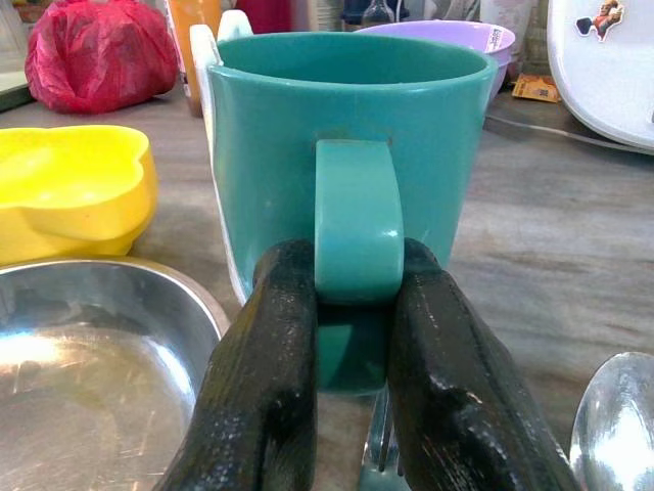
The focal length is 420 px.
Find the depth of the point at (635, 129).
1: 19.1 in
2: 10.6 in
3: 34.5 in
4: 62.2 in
2
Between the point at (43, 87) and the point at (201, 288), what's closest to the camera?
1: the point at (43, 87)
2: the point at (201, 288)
2
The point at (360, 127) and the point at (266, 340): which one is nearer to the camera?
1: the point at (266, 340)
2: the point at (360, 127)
1
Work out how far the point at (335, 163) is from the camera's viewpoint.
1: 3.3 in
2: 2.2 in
1
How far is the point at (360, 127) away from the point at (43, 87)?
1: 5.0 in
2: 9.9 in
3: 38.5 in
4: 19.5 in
4
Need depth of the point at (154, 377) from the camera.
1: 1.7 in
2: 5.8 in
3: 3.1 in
2
